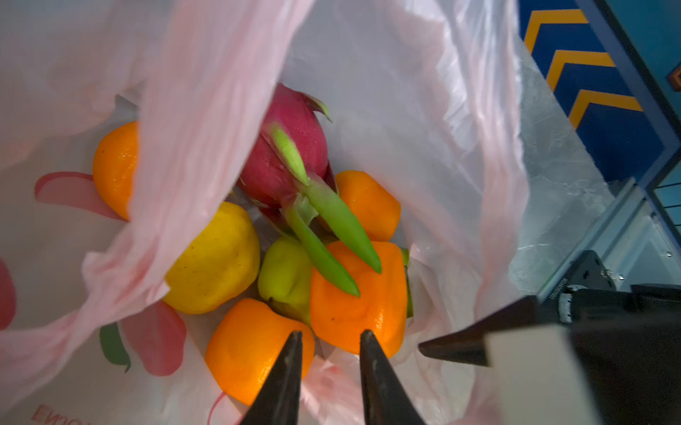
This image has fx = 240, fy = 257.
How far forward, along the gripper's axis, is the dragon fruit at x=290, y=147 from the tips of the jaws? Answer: 93 millimetres
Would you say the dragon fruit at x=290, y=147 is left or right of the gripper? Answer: left
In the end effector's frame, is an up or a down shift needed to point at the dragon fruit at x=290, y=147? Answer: up
